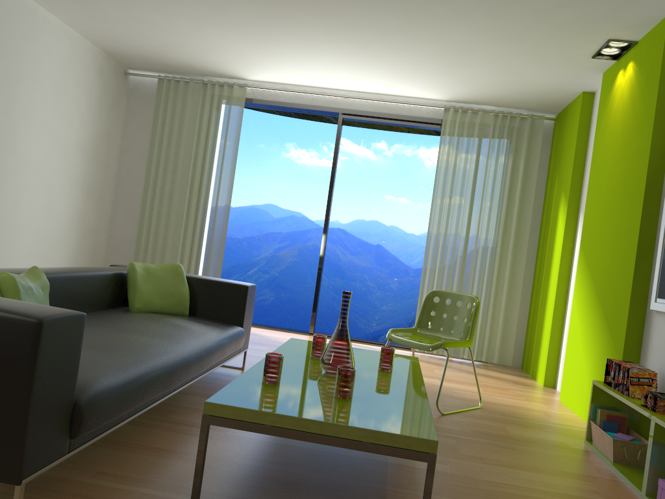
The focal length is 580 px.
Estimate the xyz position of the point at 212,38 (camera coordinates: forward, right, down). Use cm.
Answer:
(505, -106, -185)

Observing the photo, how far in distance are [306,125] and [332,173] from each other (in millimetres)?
6434

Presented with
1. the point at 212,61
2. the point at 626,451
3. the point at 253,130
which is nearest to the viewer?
the point at 626,451

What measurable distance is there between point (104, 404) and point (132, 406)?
231mm

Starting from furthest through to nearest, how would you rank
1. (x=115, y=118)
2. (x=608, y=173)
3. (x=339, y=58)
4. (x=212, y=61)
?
(x=115, y=118) → (x=212, y=61) → (x=339, y=58) → (x=608, y=173)

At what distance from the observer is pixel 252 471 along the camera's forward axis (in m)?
2.32

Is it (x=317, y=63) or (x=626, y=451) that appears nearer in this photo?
(x=626, y=451)

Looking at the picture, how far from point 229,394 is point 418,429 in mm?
699

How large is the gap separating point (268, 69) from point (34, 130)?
87.0 inches

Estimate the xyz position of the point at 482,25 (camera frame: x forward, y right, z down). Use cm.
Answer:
(402, 105, -157)

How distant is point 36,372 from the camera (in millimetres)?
1633

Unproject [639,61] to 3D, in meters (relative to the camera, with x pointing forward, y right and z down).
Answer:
(3.86, 2.06, -1.26)

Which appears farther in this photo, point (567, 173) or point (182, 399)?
point (567, 173)

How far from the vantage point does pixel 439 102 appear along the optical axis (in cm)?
607

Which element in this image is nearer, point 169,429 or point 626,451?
point 169,429

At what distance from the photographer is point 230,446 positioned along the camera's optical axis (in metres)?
2.57

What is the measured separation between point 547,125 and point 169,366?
489cm

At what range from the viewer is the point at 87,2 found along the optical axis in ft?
15.1

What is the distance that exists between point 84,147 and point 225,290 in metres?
2.84

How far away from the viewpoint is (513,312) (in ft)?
19.3

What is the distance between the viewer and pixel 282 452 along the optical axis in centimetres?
258

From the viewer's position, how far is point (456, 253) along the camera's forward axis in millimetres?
5969

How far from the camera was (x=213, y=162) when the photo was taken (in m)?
6.23
